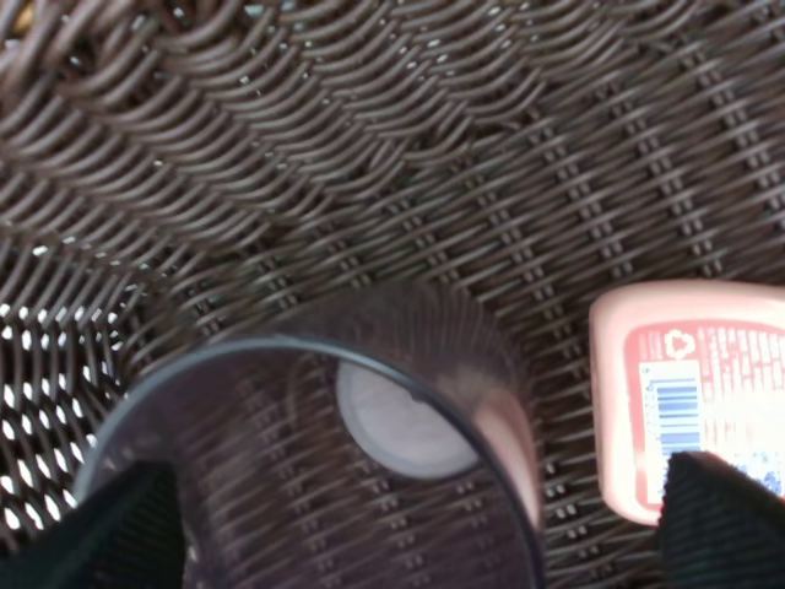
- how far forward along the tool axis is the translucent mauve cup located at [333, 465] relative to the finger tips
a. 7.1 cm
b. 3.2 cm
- a
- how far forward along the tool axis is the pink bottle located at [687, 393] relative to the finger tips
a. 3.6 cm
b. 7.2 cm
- a
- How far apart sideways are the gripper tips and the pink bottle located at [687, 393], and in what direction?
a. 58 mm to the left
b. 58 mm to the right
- b
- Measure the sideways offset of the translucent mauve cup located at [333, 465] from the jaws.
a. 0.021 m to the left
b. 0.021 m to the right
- a
